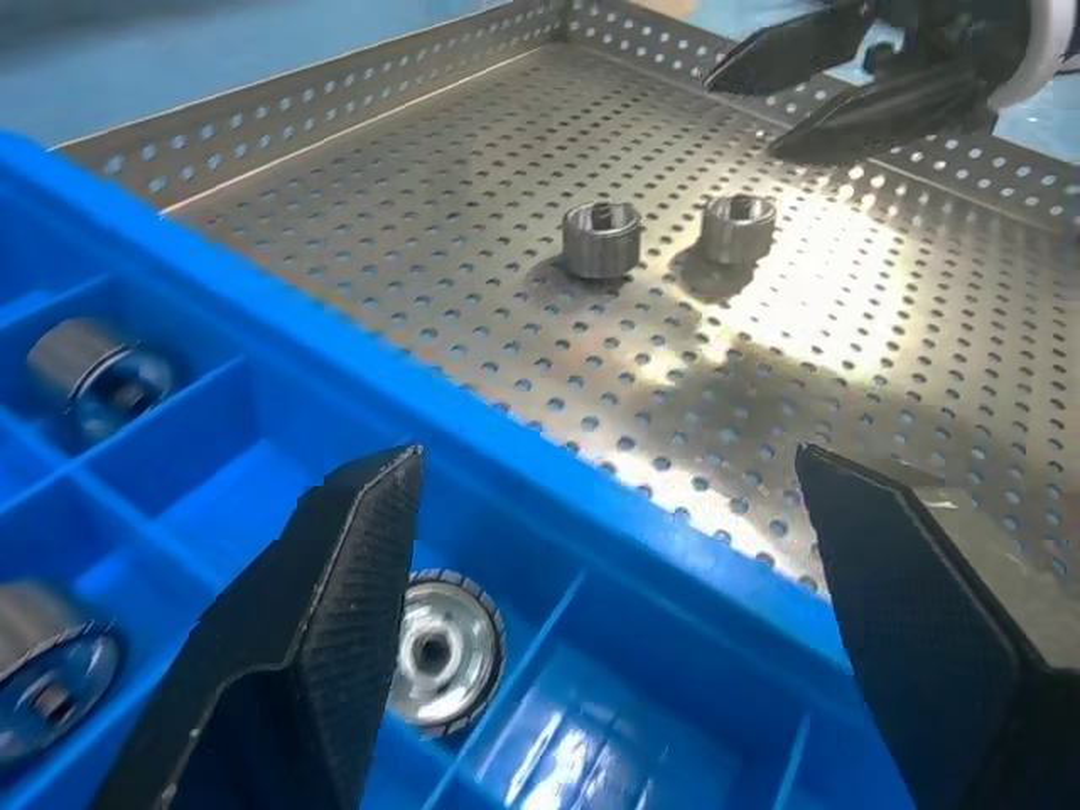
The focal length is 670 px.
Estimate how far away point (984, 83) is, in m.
0.23
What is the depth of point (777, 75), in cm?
27.7
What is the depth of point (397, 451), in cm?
9.7
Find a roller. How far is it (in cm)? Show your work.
Position in the image: (441, 628)
Endpoints: (438, 735), (462, 577)
Apparent size = √((462 − 438)² + (735 − 577)²) = 160 px
True size ≈ 3.4 cm
Distance = focal length × true size / apparent size = 670 × 3.4 / 160 = 14.2 cm
